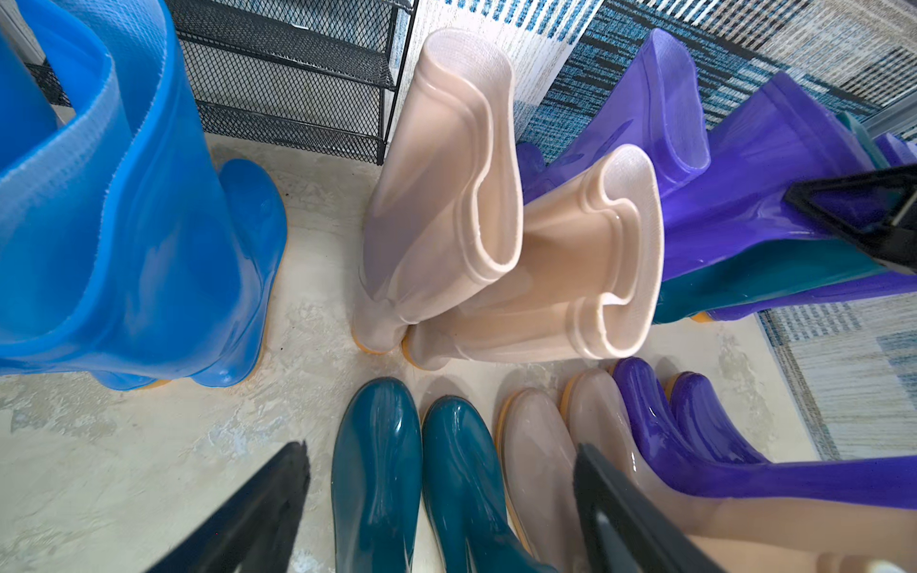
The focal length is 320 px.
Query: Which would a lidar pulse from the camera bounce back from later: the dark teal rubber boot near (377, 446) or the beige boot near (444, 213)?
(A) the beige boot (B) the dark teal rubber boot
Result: (B)
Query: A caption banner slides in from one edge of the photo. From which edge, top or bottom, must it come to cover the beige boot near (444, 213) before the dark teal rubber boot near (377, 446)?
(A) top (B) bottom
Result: (A)
